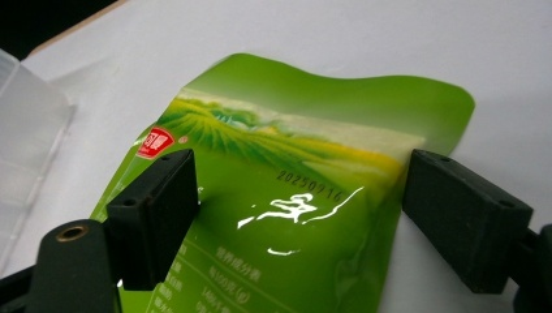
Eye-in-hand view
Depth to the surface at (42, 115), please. 0.234 meters
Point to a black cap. Black cap not visible
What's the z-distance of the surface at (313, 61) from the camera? 0.153 meters
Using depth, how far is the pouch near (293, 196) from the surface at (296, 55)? 0.095 meters
